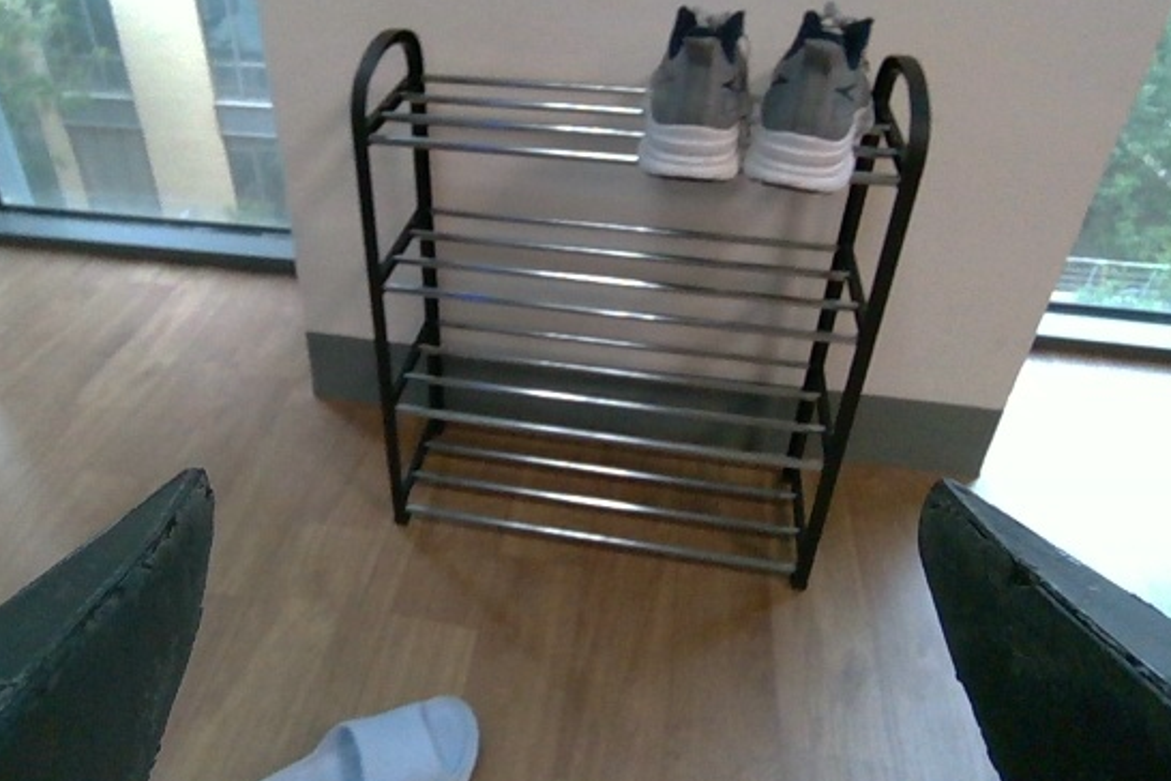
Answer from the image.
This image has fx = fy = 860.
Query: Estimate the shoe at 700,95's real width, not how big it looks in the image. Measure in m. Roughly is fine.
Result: Measured across, the shoe at 700,95 comes to 0.08 m.
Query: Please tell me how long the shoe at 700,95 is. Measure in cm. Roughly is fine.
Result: Physically, the shoe at 700,95 is about 13 cm in length.
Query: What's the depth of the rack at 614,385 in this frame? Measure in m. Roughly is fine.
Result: The camera sees the rack at 614,385 at a depth of 1.08 m.
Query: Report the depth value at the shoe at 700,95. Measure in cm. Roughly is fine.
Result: Along the camera's viewing axis, the shoe at 700,95 is 66 cm out.
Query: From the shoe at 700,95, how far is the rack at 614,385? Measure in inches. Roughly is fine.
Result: The straight-line distance between the shoe at 700,95 and the rack at 614,385 is 19 in.
